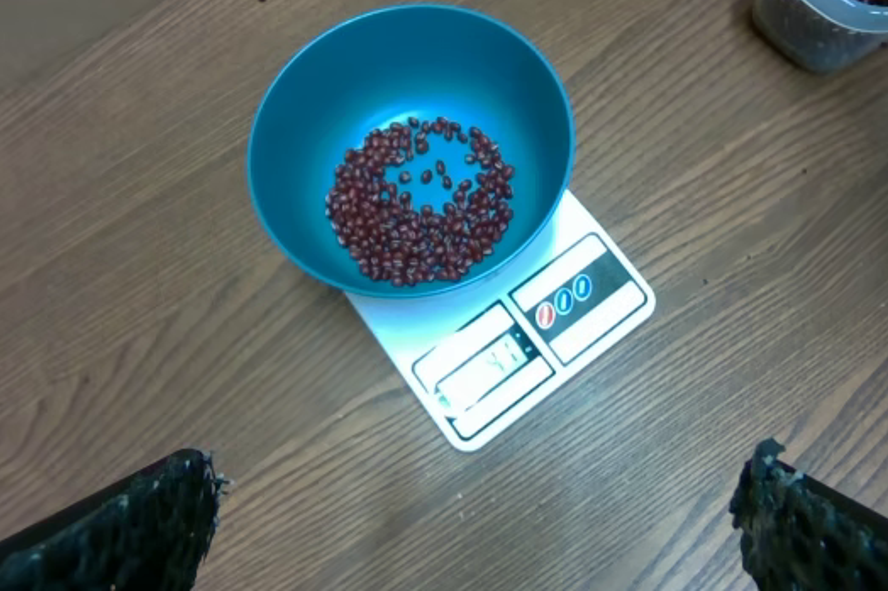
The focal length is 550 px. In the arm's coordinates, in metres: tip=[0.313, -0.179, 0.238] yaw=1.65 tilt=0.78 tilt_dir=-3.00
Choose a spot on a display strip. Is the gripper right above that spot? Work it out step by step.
Display strip: pixel (485, 370)
Going straight down, the gripper lands at: (504, 475)
Gap right in the picture ≈ -0.010 m
Gap up in the picture ≈ 0.060 m
Picture right, in the arm's axes = (cos(yaw), sin(yaw)) = (cos(1.65), sin(1.65)) = (-0.079, 0.997)
Picture up, in the arm's axes = (-sin(yaw), cos(yaw)) = (-0.997, -0.079)
Move = gap right × picture right + gap up × picture up = -0.010 × (-0.079, 0.997) + 0.060 × (-0.997, -0.079) = (-0.059, -0.015) m
Target = tip + move = (0.313, -0.179) + (-0.059, -0.015) = (0.254, -0.194) m
Distance to move = √((-0.059)² + (-0.015)²) = 0.061 m
Lined up (within 0.02 m)? 0.061 ≥ 0.02, so no
